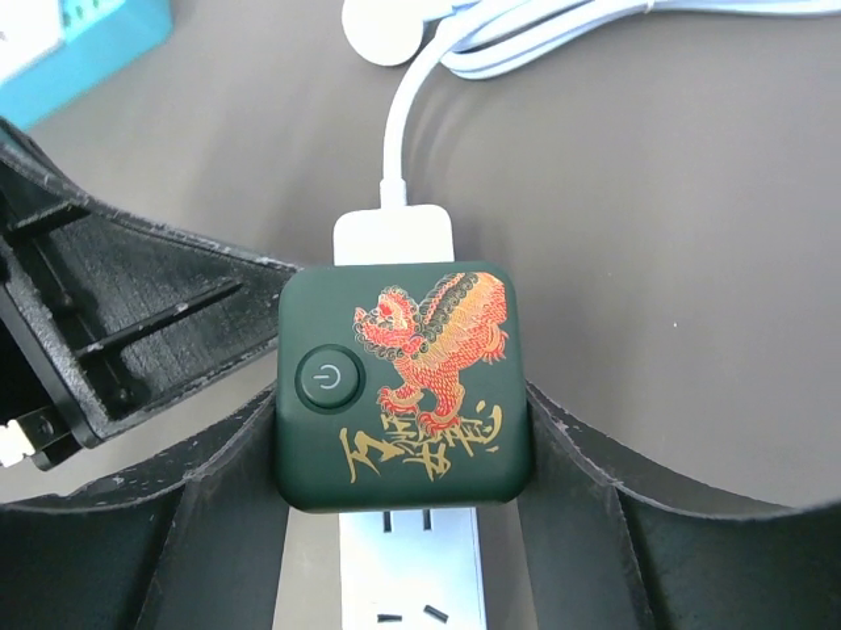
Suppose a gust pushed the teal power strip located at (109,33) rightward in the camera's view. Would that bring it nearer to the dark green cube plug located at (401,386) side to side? yes
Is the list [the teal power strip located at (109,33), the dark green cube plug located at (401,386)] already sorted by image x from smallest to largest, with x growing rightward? yes
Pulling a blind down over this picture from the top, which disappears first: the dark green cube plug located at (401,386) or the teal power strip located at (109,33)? the teal power strip
